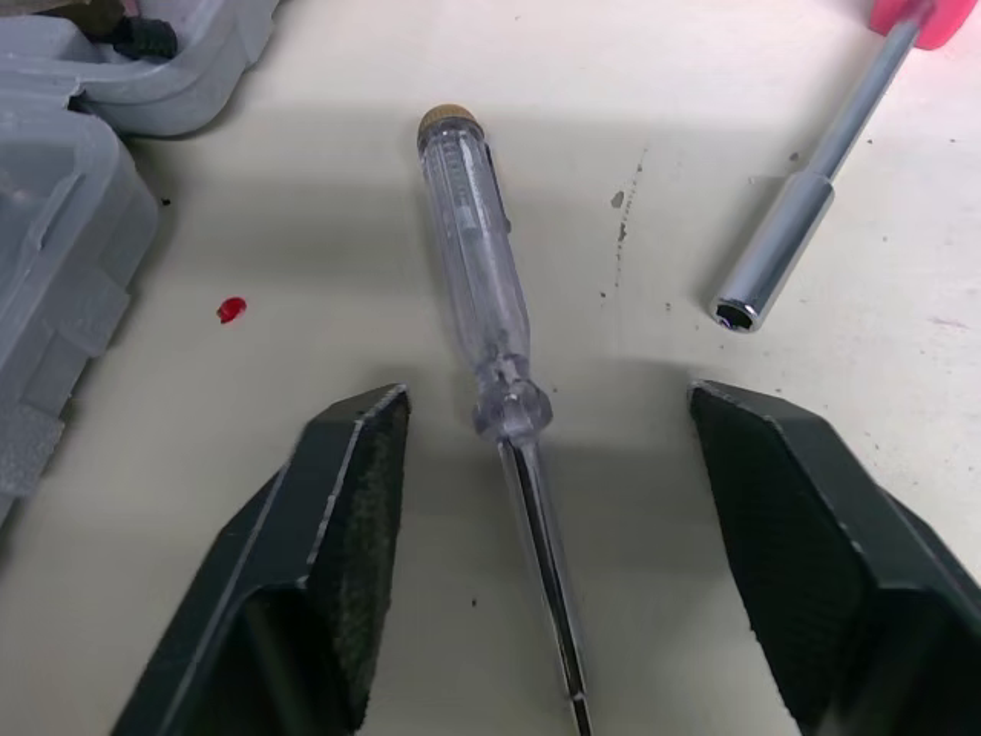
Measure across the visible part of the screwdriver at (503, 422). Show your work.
True size ≈ 1.3 cm
Endpoints: (475, 428), (550, 413)
Size in pixels = sqrt((550 - 475)^2 + (428 - 413)^2) = 76 px
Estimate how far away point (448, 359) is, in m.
0.109
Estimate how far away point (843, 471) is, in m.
0.066
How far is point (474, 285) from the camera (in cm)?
10.5
